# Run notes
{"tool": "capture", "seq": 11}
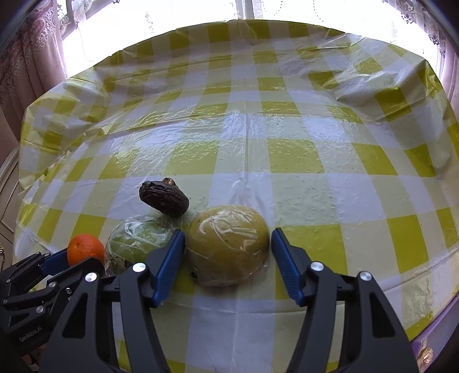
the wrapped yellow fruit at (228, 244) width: 5.4 cm
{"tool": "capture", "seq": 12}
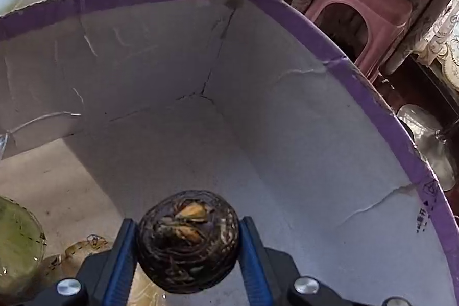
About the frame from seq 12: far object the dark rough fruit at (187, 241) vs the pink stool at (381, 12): The pink stool
